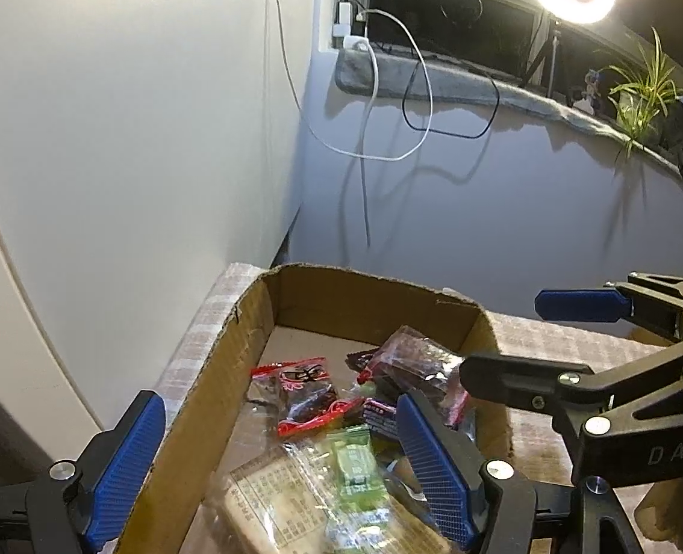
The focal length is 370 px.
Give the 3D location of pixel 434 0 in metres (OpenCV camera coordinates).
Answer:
(0.391, -1.016, 1.065)

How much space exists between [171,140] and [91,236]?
3.77 inches

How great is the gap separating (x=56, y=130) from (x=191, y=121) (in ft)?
0.44

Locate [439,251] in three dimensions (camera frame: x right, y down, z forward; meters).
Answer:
(0.215, -0.057, 0.793)

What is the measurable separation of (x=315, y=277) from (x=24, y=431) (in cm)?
21.8

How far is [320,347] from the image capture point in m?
0.29

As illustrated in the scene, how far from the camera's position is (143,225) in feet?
0.67

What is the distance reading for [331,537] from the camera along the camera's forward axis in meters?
0.14

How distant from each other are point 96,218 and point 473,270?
77.5 centimetres

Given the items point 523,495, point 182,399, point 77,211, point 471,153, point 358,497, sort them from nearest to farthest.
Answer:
point 523,495 < point 77,211 < point 358,497 < point 182,399 < point 471,153

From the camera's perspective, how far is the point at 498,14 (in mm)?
1047

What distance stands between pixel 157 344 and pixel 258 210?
25.8 cm

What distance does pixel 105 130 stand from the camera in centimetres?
14.7

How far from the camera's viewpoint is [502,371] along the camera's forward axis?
125mm

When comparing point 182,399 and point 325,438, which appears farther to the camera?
point 182,399

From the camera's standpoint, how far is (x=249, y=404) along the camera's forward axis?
0.24 meters

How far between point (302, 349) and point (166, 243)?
0.13m

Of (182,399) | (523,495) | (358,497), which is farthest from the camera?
(182,399)

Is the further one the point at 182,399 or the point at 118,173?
the point at 182,399

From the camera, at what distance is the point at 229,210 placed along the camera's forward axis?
0.36 m

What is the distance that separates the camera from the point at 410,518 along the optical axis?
0.16 m

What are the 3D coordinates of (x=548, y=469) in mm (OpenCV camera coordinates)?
(167, 142, 226)

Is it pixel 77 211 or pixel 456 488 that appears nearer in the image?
pixel 456 488
